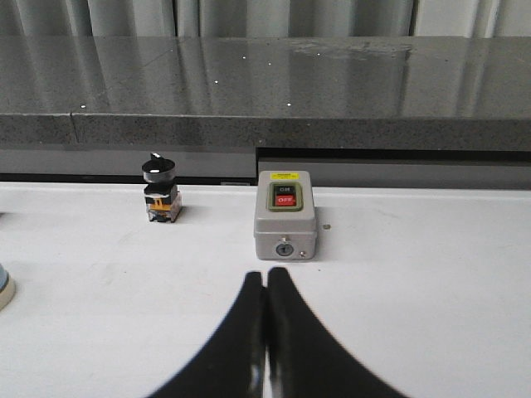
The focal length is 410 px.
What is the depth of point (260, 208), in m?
0.390
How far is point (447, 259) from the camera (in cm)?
39.5
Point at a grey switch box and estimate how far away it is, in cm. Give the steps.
Pixel: (284, 214)
Edges: (255, 215), (316, 215)
Span in pixels = 316 - 255 = 61 px
True span ≈ 5.7 cm
Depth = focal length * true span / span in pixels = 410 * 5.7 / 61 = 38.3 cm
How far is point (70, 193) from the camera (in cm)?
51.6
